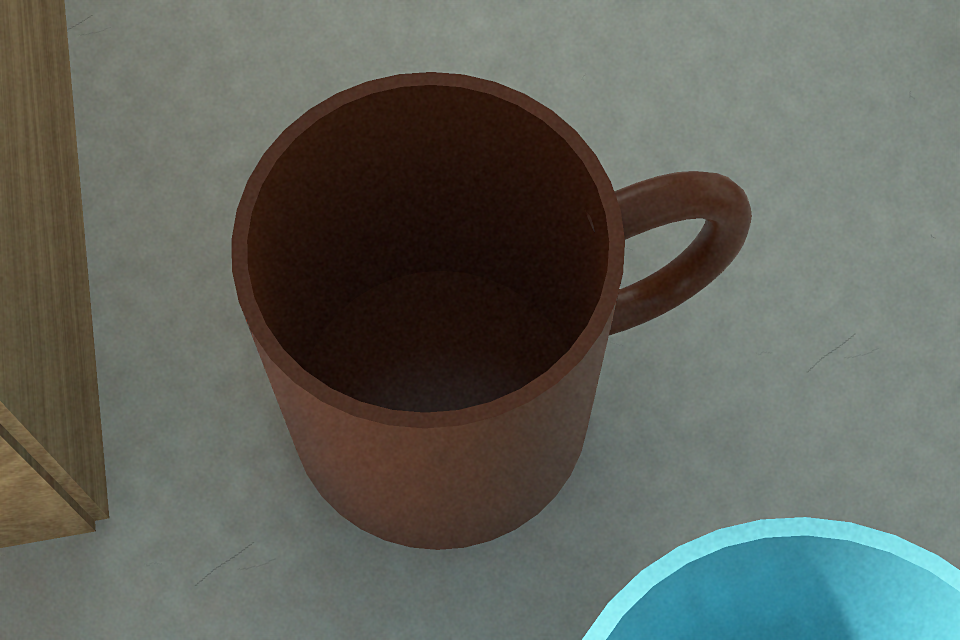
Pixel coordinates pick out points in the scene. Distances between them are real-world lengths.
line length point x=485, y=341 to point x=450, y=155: 6.5 centimetres
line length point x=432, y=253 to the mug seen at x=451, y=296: 1.4 centimetres
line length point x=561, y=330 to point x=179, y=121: 12.1 centimetres
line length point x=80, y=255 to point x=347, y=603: 11.3 centimetres
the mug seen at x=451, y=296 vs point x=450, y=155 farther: the mug seen at x=451, y=296
